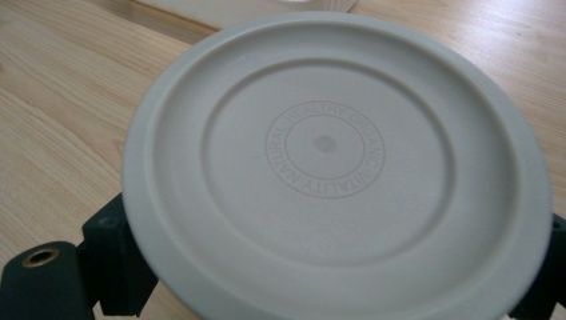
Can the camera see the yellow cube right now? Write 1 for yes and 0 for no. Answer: 0
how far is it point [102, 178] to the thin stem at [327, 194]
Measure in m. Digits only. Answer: No thin stem in view
